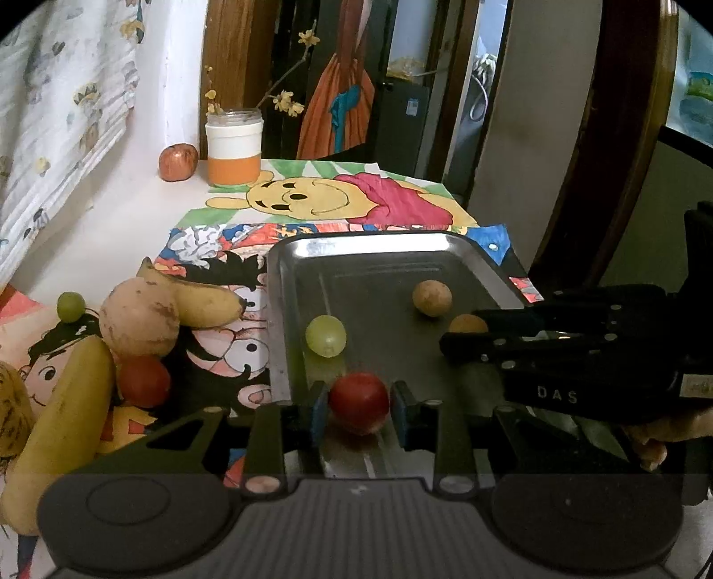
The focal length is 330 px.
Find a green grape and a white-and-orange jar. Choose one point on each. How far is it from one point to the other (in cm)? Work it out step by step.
Green grape: pixel (325, 334), depth ≈ 19.9 cm
White-and-orange jar: pixel (234, 133), depth ≈ 37.8 cm
Gap across the image ≈ 29.3 cm
Depth gap = 37.8 - 19.9 = 17.9 cm
Total distance = sqrt(gap across the image^2 + depth gap^2) = sqrt(29.3^2 + 17.9^2) = 34.3 cm
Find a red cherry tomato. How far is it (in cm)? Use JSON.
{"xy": [357, 397], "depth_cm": 14.7}
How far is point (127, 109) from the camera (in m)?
0.277
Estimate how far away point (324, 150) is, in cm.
95.8
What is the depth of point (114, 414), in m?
0.143
